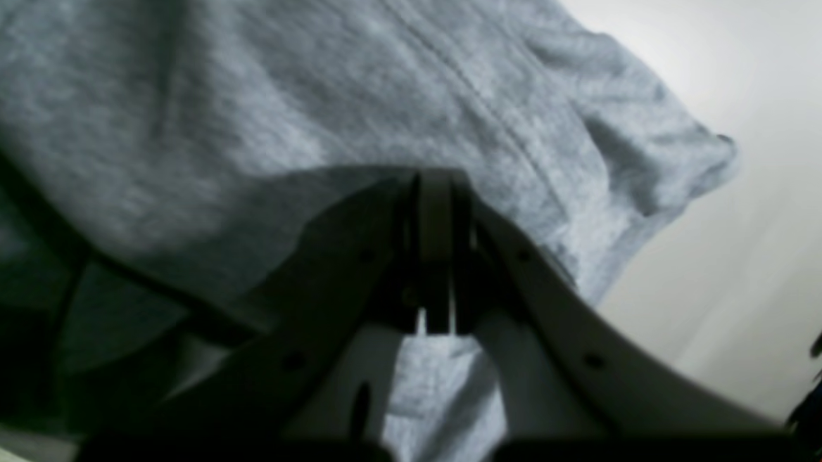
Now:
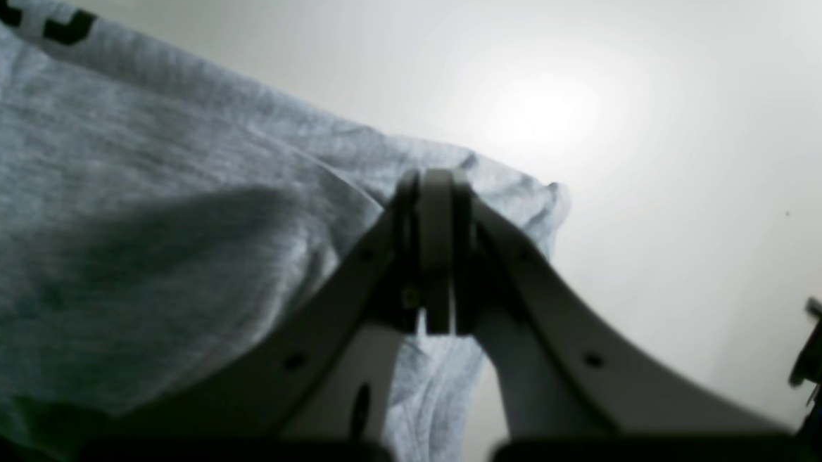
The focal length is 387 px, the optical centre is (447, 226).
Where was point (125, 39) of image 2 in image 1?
out of view
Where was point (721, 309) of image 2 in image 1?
[786, 251]
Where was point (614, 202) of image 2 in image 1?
[750, 88]
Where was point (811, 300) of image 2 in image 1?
out of view
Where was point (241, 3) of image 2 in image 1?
out of view
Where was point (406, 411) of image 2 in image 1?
hidden
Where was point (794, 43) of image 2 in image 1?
out of view
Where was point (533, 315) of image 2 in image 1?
on the gripper
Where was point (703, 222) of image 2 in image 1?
[805, 150]
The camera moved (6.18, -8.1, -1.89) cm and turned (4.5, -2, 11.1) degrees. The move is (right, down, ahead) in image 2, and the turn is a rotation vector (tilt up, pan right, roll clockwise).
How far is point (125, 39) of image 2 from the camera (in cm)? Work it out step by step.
Match in image 1: out of view, so can't triangulate
Depth by eye ~ 12.1 cm
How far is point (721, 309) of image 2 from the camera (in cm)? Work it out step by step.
Match in image 1: (786, 251)
Lens distortion: small
Corrected for the turn = (786, 251) rotated by (-4.5, 2, -11.1) degrees = (813, 213)
Shift in y = 213 - 309 = -96 px
Pixels from centre = 213 - 226 = -13 px
Depth = (focal length * move down - pixels from centre * move ahead) / shift = (387 * (-8.1) - (-13) * (-1.89)) / (-96) = (-3134.7 - 24.57) / (-96) = -3159.27 / (-96) = 32.9 cm
